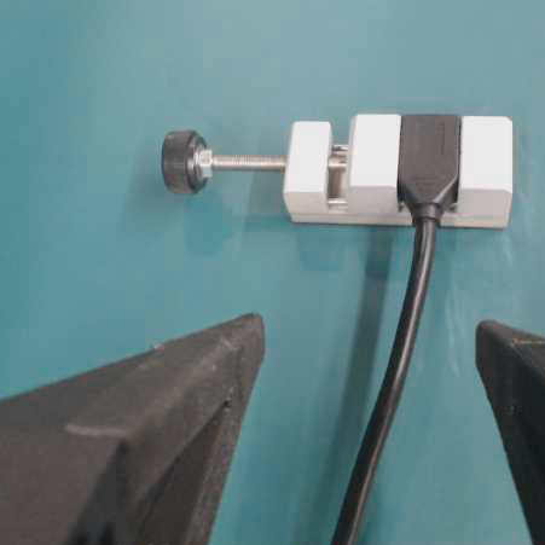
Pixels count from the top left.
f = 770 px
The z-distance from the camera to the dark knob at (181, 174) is 0.22 m.
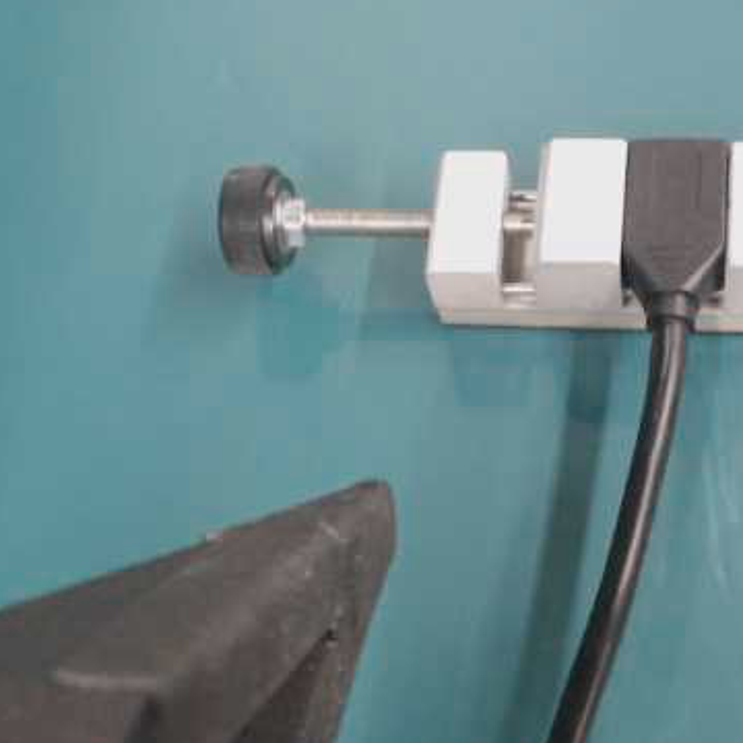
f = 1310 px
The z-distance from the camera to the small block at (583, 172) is 0.22 m.
